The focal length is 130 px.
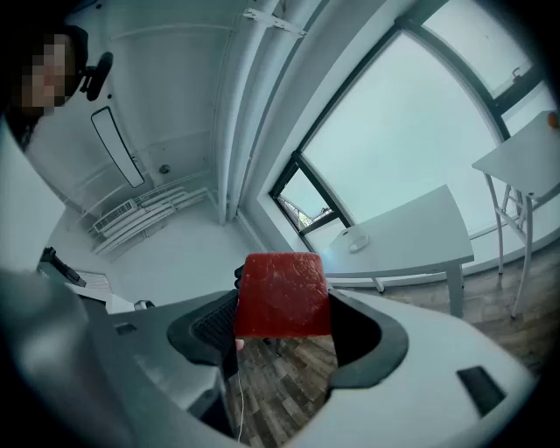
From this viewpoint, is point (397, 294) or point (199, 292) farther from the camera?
point (199, 292)

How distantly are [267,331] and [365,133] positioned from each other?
1.337 m

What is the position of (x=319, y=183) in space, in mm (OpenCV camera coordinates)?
(408, -436, 1383)

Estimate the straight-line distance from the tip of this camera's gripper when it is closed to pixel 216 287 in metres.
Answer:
2.729

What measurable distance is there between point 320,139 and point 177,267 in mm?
3067

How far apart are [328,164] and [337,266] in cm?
106.8

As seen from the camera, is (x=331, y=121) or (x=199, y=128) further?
(x=199, y=128)

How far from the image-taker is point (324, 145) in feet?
3.917

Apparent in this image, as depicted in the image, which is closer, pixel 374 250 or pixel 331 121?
pixel 374 250

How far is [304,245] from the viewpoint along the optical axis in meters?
2.101

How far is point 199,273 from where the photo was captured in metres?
2.188

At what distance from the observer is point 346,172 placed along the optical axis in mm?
1184

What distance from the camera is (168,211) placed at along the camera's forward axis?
79.90 inches

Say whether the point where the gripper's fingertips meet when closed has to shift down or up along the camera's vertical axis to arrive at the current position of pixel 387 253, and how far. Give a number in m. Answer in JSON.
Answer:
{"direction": "down", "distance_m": 0.067}

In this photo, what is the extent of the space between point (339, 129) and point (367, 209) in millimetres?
821

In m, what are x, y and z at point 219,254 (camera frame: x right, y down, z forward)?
(-1.263, 0.621, 2.451)

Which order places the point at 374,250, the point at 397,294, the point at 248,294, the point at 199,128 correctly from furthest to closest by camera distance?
the point at 199,128
the point at 397,294
the point at 374,250
the point at 248,294

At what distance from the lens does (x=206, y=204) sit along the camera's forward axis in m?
2.658

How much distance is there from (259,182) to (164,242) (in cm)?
225.3

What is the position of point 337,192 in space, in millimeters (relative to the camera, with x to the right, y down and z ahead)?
(603, -342, 1371)

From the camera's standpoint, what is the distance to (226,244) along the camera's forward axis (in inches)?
100.92

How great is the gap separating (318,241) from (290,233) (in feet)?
1.548

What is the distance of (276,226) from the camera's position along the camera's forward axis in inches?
80.12

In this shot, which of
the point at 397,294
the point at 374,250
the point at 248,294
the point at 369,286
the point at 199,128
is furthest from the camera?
the point at 199,128

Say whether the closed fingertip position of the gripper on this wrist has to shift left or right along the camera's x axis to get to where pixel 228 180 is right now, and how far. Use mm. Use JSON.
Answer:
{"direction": "left", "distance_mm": 717}

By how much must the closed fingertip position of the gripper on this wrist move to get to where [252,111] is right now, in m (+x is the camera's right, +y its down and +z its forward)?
(-0.223, -0.909, 0.715)

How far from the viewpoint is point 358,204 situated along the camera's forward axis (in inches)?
49.34
